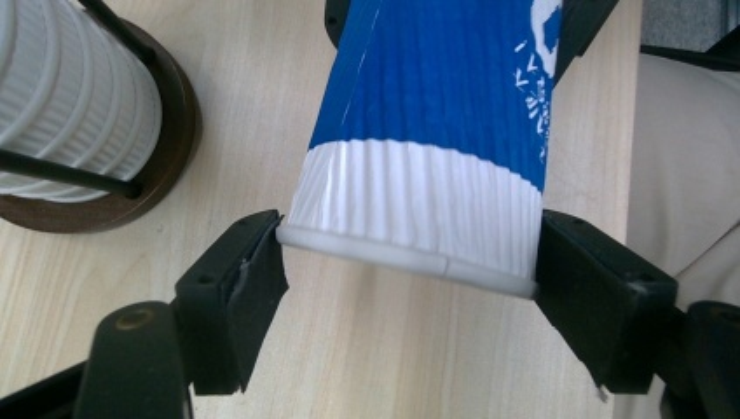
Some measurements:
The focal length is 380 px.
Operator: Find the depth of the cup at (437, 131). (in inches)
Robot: 2.7 in
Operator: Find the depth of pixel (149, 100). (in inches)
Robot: 6.6 in
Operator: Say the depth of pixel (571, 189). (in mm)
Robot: 196 mm
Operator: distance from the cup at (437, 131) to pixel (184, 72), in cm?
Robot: 17.2 cm
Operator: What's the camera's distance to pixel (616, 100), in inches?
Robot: 8.0 in
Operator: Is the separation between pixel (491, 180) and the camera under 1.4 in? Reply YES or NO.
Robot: NO
